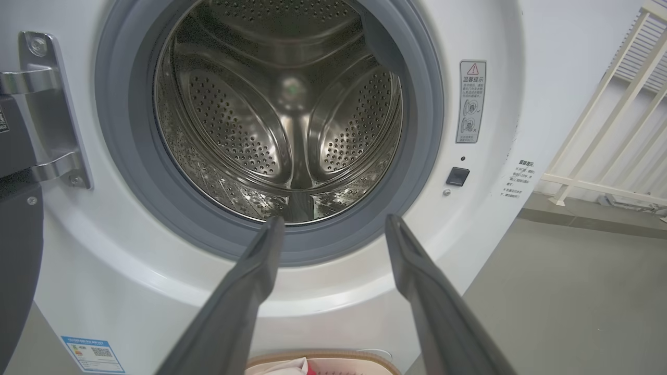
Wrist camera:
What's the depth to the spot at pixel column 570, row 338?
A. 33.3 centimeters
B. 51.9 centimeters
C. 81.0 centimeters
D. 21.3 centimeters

C

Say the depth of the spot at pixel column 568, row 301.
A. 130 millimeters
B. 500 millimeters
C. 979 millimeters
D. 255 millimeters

C

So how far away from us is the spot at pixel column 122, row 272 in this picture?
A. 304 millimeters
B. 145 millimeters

A

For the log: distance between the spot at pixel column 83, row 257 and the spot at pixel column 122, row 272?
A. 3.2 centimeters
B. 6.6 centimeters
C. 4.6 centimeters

C

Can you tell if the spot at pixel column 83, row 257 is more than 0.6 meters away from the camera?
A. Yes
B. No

B

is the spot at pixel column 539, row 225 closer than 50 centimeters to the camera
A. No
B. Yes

A

